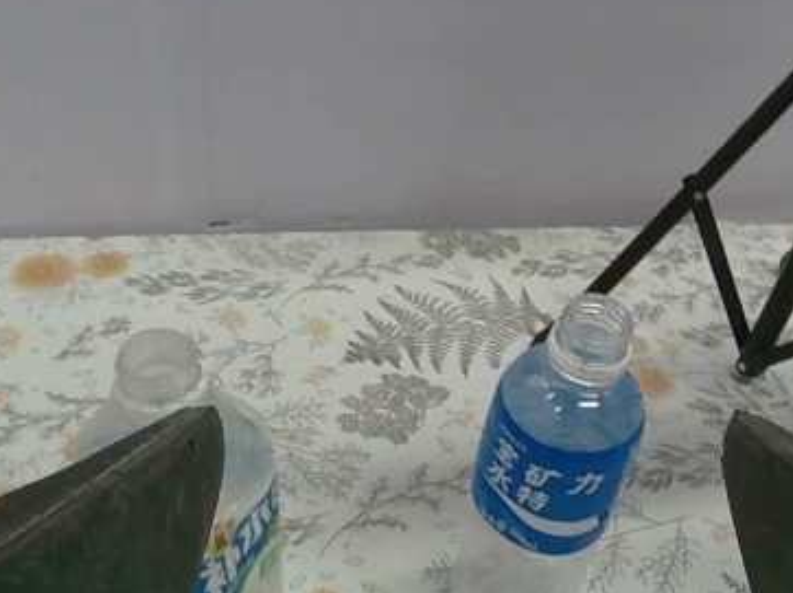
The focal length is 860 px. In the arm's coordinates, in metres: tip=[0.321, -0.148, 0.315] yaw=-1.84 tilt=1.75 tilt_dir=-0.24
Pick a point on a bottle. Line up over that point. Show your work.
Bottle: pixel (566, 425)
Where the gripper would land: below the picture
Error right in the picture: about 0.052 m
Error up in the picture: about 0.123 m
Picture right, in the arm's axes = (cos(yaw), sin(yaw)) = (cos(-1.84), sin(-1.84)) = (-0.266, -0.964)
Picture up, in the arm's axes = (-sin(yaw), cos(yaw)) = (0.964, -0.266)
Move = error right * picture right + error up * picture up = 0.052 * (-0.266, -0.964) + 0.123 * (0.964, -0.266) = (0.105, -0.083) m
Goal = tip + move = (0.321, -0.148) + (0.105, -0.083) = (0.426, -0.231) m
Distance to move = sqrt(0.105^2 + (-0.083)^2) = 0.134 m
Lined up before the move (within 0.02 m)? 0.134 >= 0.02, so no
